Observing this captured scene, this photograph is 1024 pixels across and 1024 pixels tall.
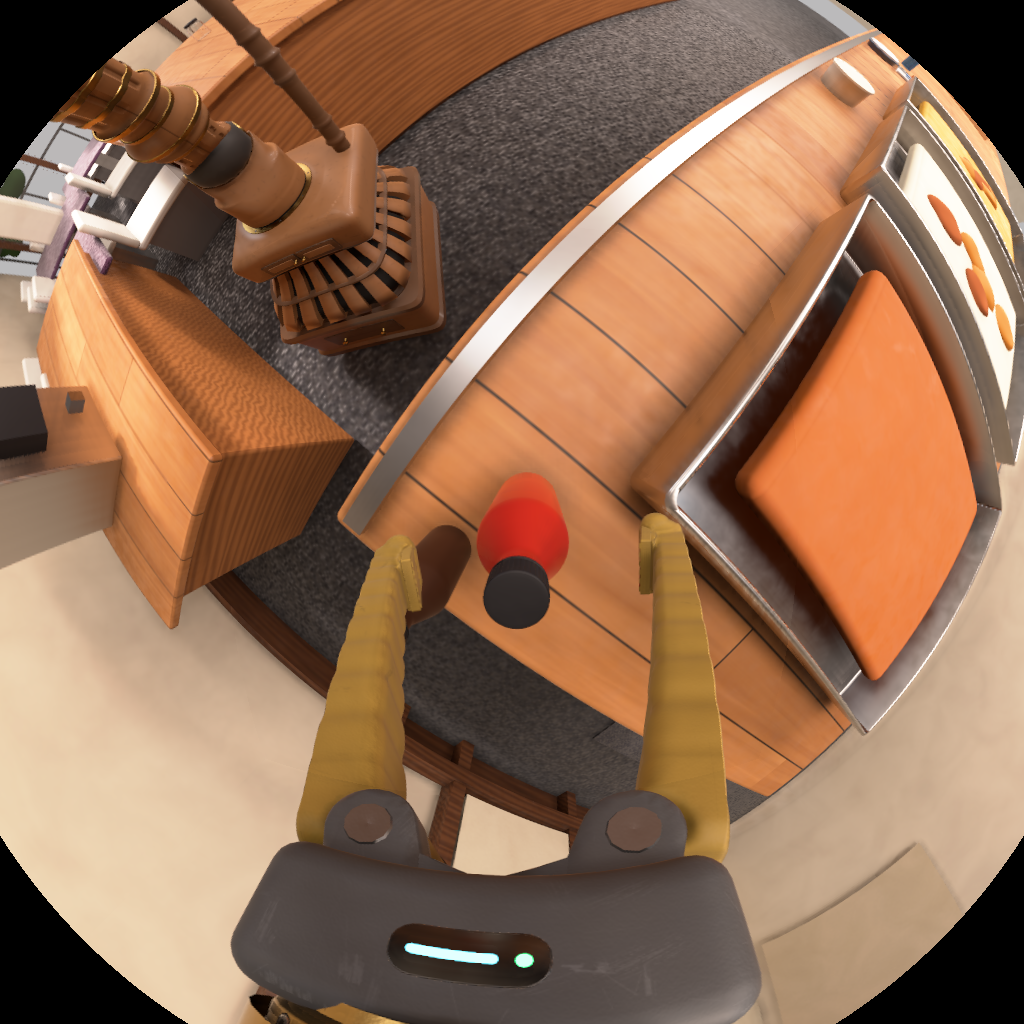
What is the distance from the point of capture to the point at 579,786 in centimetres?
170.5

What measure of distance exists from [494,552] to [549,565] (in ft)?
0.118

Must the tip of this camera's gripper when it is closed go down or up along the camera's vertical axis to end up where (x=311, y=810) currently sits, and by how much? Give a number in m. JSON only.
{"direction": "down", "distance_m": 0.032}

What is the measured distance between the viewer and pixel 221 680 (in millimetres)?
1085

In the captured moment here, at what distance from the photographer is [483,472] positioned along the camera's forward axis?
0.428m

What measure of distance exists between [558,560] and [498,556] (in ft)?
0.155

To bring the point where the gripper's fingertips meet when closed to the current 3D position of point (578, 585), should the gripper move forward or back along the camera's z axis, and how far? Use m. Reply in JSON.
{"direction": "forward", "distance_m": 0.220}

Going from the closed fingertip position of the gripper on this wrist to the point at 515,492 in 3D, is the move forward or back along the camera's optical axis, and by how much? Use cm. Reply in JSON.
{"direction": "forward", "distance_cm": 5.7}

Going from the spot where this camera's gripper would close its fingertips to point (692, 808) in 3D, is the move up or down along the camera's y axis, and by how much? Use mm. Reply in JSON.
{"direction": "down", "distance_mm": 25}

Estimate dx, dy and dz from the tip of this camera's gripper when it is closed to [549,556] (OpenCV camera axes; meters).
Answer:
(0.014, 0.001, -0.002)

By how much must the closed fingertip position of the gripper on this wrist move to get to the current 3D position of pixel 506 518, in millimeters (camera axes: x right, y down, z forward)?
(-14, -23, 13)

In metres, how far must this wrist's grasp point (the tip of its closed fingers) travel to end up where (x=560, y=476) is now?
0.209

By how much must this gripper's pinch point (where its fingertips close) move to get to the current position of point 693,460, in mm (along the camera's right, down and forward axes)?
(146, -71, 53)

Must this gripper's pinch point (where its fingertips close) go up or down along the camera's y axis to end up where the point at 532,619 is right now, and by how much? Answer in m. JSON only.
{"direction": "down", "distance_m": 0.028}

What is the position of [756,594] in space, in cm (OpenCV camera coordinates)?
(24.8, 8.4, 30.6)

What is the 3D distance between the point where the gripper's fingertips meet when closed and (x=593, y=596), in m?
0.256

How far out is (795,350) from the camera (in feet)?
1.163

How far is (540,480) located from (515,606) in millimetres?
213

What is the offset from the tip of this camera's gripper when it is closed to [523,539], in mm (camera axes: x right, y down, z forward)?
(-3, -10, -8)

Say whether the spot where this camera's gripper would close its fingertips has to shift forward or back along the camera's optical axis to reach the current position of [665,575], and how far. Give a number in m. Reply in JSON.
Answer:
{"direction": "back", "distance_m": 0.089}
